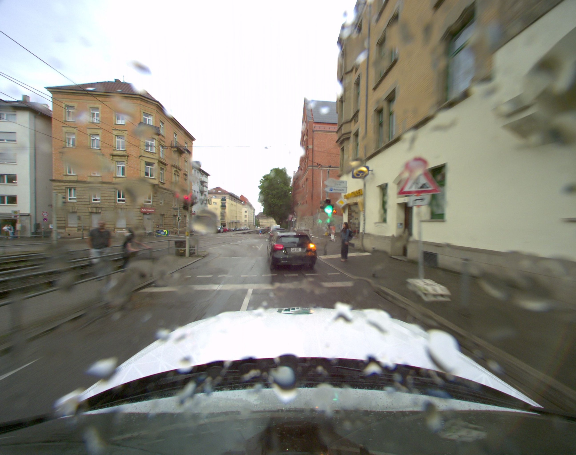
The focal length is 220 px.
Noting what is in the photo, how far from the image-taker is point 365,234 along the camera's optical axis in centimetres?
1221

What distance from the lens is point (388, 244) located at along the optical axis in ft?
31.8

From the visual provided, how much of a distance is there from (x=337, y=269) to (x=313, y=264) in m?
0.94

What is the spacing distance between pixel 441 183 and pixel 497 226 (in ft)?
8.33

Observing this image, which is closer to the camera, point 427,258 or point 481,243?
point 481,243

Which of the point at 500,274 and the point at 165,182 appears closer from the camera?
the point at 500,274

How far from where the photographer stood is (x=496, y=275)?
4.94 metres

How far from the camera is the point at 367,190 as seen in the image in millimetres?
12128

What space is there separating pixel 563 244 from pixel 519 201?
3.61 feet

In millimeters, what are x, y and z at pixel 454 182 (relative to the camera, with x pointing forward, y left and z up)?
(6228, -4695, 1261)

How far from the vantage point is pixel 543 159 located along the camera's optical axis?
4.19 metres

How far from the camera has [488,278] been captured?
5081 mm

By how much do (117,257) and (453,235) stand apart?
9383 millimetres

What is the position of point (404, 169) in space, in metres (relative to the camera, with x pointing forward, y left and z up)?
(8.67, -4.51, 2.24)

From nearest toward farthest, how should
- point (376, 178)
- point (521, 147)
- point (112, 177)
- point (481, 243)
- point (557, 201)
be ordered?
point (557, 201) → point (521, 147) → point (481, 243) → point (376, 178) → point (112, 177)

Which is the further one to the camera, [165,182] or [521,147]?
[165,182]

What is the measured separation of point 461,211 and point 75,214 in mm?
42306

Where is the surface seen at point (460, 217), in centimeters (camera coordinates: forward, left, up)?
(602, -472, 24)

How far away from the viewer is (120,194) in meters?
33.2

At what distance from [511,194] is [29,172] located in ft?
156

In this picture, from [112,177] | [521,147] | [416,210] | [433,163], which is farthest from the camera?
[112,177]

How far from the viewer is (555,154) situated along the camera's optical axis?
4.00 meters

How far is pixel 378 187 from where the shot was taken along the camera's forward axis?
1102 centimetres
